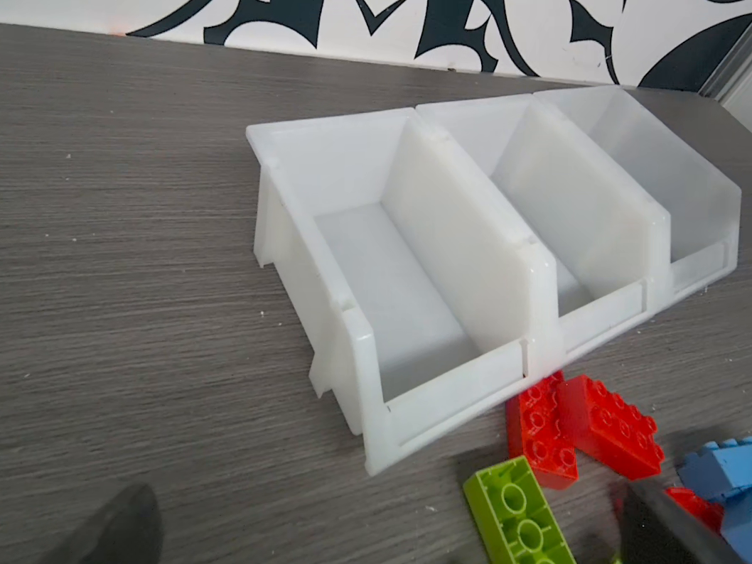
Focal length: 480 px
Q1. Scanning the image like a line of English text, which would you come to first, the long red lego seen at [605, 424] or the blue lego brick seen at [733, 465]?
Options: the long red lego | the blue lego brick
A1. the long red lego

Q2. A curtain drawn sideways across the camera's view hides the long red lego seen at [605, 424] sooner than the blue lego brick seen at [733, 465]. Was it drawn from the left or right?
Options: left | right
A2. left

